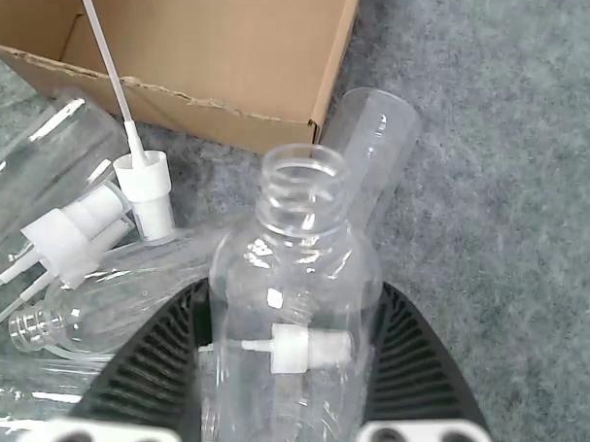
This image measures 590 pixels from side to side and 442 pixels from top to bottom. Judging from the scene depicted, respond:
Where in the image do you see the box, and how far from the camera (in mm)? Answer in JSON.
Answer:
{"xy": [224, 48], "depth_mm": 252}

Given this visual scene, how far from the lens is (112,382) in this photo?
3.48 inches

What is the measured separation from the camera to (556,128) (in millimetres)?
246

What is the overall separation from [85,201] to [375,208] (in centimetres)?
14.0

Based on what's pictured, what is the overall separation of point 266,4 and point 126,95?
11.2cm

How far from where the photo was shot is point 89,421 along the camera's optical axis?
0.08 meters

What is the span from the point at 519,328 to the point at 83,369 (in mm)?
207

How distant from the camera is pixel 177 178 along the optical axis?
230mm

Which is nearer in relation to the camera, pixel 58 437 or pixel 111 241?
pixel 58 437

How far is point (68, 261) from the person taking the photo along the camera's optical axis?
0.634 ft

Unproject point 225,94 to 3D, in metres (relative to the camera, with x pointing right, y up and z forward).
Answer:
(-0.039, 0.070, 0.244)

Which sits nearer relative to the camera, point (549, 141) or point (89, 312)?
point (89, 312)

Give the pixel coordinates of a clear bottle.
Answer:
(296, 280)

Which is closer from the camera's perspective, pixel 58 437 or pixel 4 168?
pixel 58 437

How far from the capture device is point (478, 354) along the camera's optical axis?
209mm

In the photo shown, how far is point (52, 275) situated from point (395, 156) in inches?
7.04

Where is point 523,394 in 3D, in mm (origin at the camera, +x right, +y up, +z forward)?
(107, -82, 205)

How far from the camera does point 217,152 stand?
9.25 inches

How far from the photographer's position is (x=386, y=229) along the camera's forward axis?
225 millimetres
